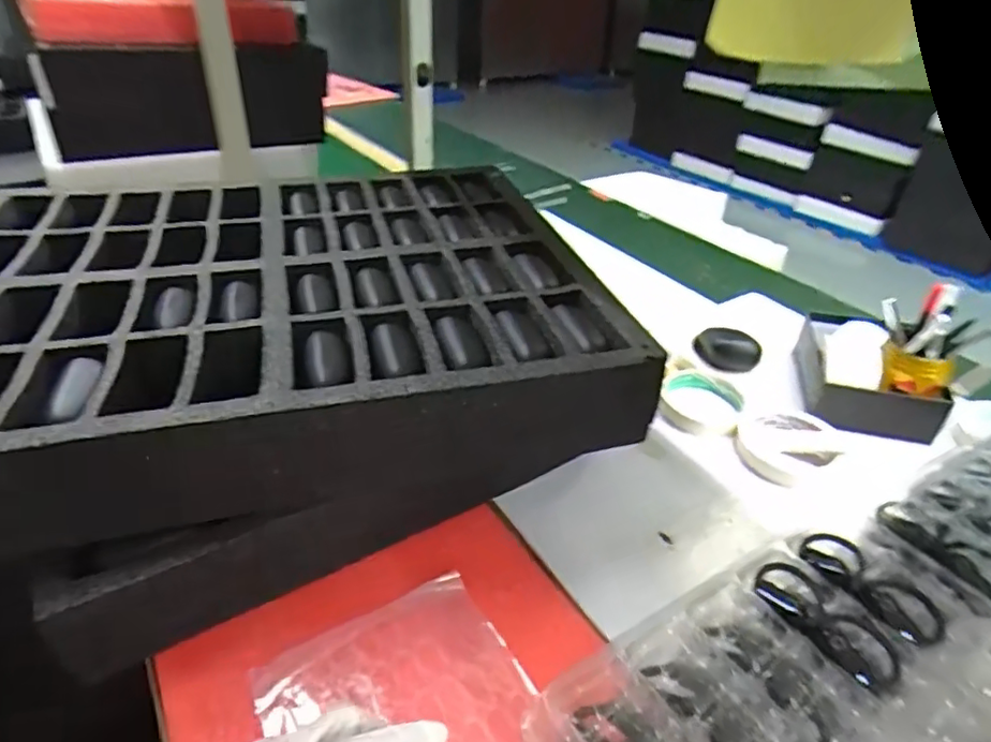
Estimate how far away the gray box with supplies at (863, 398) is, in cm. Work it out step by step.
Endpoints: (791, 353), (940, 430)
Physical size: about 17.8 cm
Apparent size = sqrt((940 - 791)^2 + (430 - 353)^2) = 168 px
Focal length: about 630 px
Depth = focal length * physical size / apparent size = 630 * 17.8 / 168 = 66.8 cm
